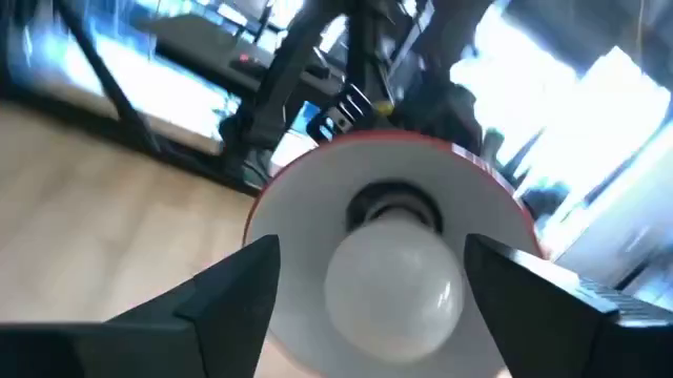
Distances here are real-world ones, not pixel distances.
I'm wondering how far pixel [190, 57] is from pixel [129, 299].
25 inches.
Looking at this photo, what's the depth of pixel [8, 317]?
11 inches.
Range to pixel [129, 299]?
14 inches.
